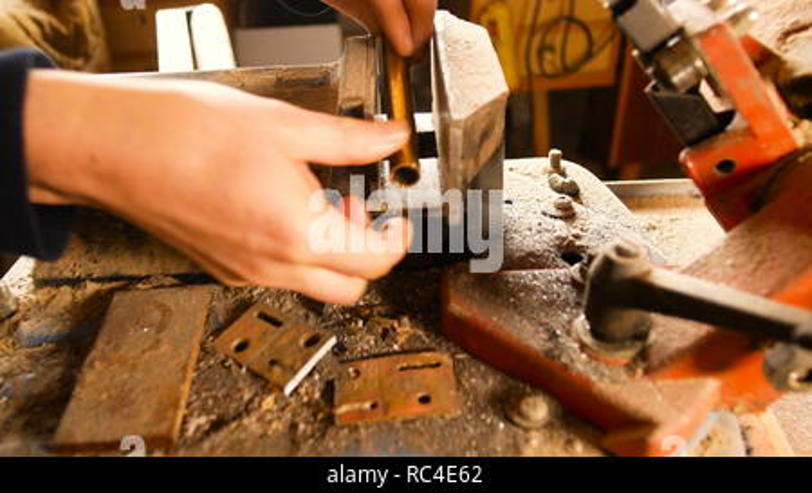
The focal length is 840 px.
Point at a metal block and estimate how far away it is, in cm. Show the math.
Location: (466, 102)
Edges: (459, 18), (473, 186)
Apparent span = √((473 - 459)² + (186 - 18)²) = 169 px
Actual span ≈ 7.4 cm
Distance = focal length · actual span / apparent span = 840 · 7.4 / 169 = 36.8 cm
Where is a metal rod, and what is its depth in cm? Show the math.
Location: (401, 112)
Edges: (387, 44), (408, 185)
Apparent span = √((408 - 387)² + (185 - 44)²) = 143 px
Actual span ≈ 6.8 cm
Distance = focal length · actual span / apparent span = 840 · 6.8 / 143 = 39.9 cm
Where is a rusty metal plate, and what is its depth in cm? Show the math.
Location: (138, 371)
Edges: (89, 450), (188, 288)
Apparent span = √((188 - 89)² + (450 - 288)²) = 190 px
Actual span ≈ 8.3 cm
Distance = focal length · actual span / apparent span = 840 · 8.3 / 190 = 36.7 cm
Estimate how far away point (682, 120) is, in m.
0.368
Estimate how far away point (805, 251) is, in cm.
34.0
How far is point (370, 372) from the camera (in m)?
0.369
